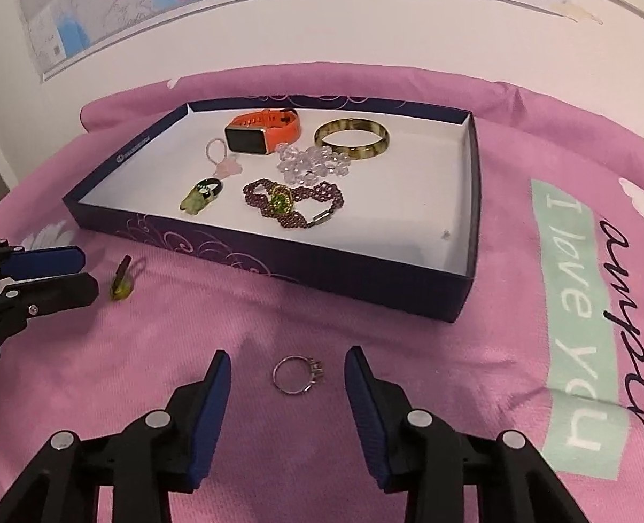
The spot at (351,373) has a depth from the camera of 10.8 cm.
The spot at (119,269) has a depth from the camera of 17.3 cm.
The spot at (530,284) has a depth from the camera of 15.1 cm.
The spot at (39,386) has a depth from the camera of 12.5 cm.
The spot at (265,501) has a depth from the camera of 9.5 cm.
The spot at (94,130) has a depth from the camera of 47.6 cm.
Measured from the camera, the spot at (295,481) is 10.0 cm away.
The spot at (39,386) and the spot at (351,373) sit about 17.5 cm from each other.
